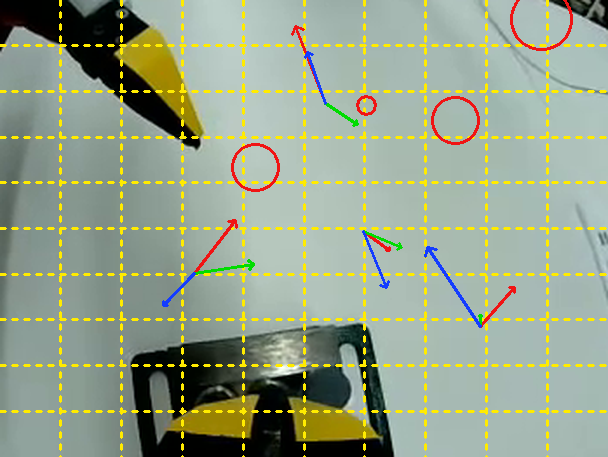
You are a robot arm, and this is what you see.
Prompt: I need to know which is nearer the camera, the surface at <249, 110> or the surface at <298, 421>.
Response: surface at <298, 421>

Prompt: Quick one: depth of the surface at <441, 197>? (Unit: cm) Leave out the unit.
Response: 26.7

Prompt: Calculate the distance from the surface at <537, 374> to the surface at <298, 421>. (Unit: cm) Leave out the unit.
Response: 22.2

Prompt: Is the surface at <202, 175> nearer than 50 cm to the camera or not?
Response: yes

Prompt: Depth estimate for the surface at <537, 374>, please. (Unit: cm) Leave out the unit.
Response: 22.0

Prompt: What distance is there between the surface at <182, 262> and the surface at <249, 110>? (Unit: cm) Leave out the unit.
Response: 13.1

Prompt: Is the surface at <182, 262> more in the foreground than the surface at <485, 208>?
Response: yes

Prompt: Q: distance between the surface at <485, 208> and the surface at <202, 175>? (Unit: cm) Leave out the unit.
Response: 21.7

